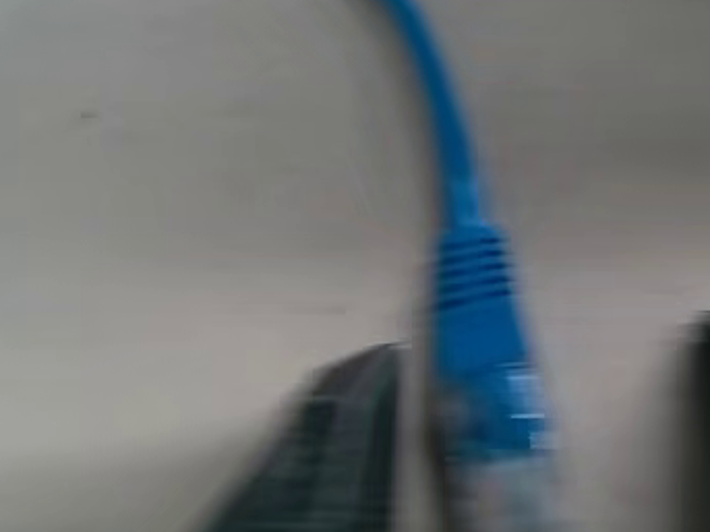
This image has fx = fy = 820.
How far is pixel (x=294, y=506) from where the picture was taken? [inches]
2.7 inches
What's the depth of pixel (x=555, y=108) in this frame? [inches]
4.8 inches
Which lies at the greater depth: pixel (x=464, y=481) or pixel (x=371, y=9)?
Pixel (x=371, y=9)
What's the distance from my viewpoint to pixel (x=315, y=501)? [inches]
2.7 inches
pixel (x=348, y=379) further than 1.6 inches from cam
Yes
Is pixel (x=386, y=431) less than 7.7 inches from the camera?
Yes
